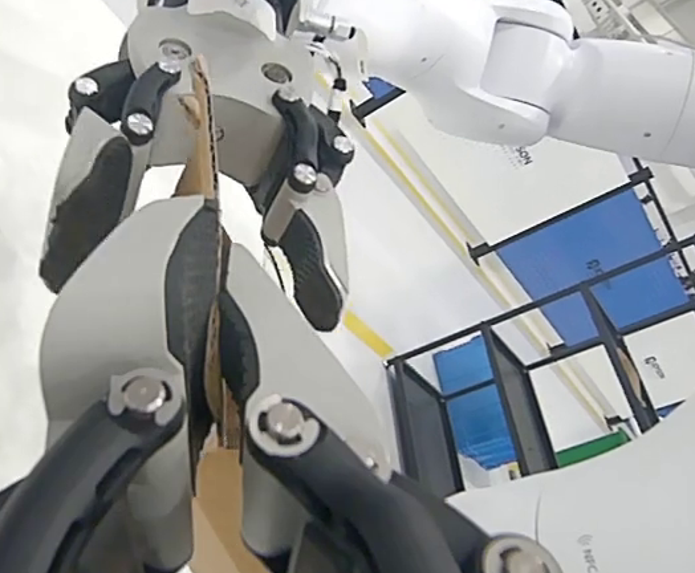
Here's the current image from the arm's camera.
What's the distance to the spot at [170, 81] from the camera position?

0.206 m

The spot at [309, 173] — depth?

0.218 m

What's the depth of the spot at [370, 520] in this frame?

0.079 m

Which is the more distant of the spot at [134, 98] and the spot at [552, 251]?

The spot at [552, 251]

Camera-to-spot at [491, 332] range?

2.360 m

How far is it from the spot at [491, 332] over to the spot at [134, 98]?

2.249 m

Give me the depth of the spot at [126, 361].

0.096 m

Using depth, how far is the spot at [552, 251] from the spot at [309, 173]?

4.038 m

